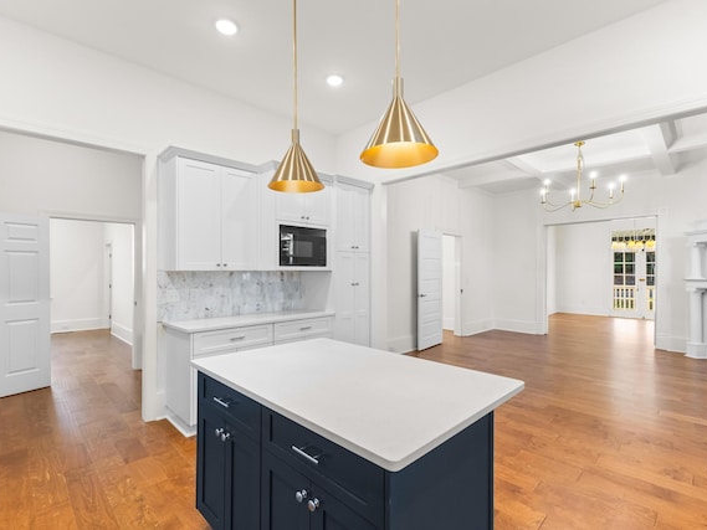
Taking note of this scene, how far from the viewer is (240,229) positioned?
11.2ft

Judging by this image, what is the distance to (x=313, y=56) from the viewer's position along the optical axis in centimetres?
301

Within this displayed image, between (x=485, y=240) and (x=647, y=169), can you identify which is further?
(x=485, y=240)

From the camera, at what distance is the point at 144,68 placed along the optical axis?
10.3ft

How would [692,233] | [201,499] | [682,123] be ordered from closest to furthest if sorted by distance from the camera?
1. [201,499]
2. [682,123]
3. [692,233]

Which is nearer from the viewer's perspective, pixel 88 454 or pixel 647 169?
pixel 88 454

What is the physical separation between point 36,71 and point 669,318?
8591mm

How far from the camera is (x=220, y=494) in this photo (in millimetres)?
1696

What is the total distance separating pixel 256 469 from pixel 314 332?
2327 millimetres

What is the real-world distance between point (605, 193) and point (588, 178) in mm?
583

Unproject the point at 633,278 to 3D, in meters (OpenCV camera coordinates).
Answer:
(7.79, 0.38, 10.40)

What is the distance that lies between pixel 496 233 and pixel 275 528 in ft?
26.1

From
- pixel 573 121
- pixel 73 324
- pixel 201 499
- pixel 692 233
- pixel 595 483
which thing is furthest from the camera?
pixel 73 324

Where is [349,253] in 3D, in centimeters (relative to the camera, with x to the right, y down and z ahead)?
(-5, -13, 416)

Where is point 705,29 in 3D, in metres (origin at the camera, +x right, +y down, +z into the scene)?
(2.16, -1.45, 2.30)

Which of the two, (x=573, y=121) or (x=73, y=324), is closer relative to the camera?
(x=573, y=121)

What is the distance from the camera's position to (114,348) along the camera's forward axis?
614 cm

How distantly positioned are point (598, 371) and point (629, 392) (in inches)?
34.1

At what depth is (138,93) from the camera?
310 centimetres

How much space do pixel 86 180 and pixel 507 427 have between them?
5427mm

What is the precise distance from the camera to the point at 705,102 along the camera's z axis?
90.0 inches

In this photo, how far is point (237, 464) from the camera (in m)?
1.57

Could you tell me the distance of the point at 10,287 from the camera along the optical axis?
380cm
